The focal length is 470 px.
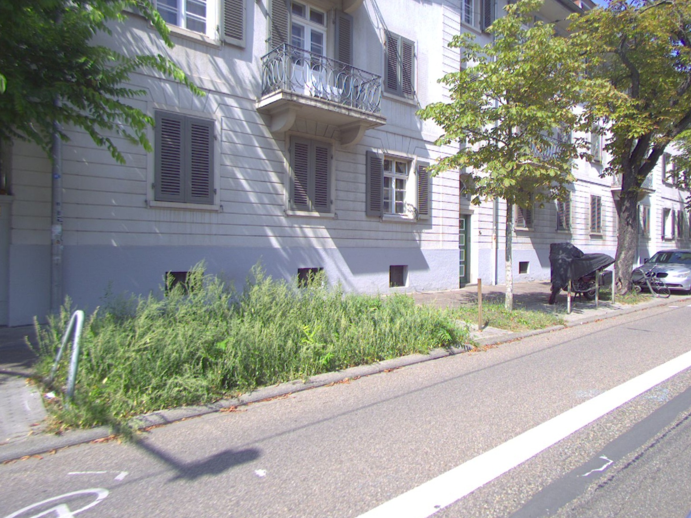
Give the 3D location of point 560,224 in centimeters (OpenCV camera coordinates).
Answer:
(917, -141, 1953)

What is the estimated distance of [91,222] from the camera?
27.3 ft

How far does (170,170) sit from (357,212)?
480 cm

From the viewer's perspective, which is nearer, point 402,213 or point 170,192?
point 170,192

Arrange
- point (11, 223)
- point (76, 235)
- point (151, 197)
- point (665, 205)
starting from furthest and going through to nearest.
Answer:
point (665, 205), point (151, 197), point (76, 235), point (11, 223)

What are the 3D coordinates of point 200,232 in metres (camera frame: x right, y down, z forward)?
(-2.95, -0.52, 9.55)

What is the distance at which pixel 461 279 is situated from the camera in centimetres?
1596

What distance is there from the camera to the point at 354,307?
6860 mm

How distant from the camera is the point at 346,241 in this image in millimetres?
11955

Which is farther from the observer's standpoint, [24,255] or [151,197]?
[151,197]

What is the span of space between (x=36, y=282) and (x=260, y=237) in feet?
13.7

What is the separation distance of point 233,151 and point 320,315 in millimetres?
4915

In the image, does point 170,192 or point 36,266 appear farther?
point 170,192

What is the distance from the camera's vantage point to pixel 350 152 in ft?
39.1

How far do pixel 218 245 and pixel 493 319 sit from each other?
18.7ft

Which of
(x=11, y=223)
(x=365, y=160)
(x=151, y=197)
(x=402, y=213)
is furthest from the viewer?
(x=402, y=213)

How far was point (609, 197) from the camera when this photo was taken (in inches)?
896

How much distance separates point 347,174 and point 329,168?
1.93ft

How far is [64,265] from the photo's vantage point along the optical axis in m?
8.05

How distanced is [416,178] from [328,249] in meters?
3.76

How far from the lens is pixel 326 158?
37.7 feet

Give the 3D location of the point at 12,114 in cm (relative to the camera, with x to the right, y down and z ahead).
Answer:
(-407, -170, 576)

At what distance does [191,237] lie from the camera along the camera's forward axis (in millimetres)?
9433
